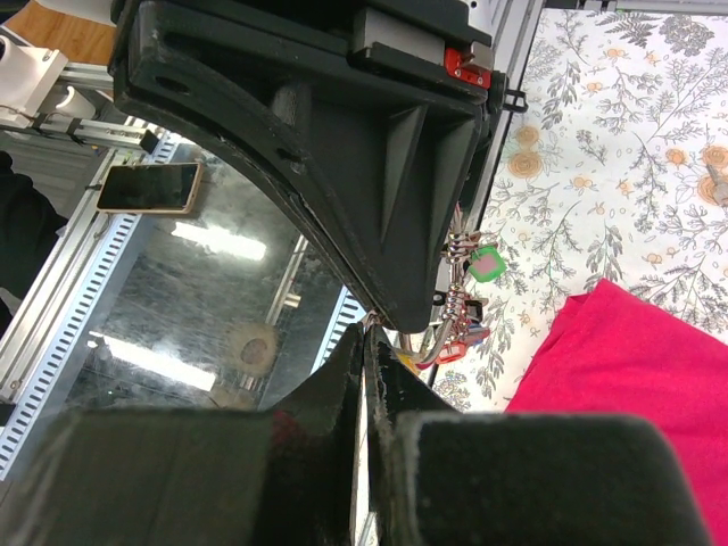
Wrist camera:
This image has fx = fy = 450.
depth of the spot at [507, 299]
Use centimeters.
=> 48.5
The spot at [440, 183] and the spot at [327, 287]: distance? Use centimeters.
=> 39.5
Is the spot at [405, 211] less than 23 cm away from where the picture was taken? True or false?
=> True.
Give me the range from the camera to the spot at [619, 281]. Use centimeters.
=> 46.5
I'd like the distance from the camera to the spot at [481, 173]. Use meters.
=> 0.538
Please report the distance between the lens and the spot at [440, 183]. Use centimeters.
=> 15.5
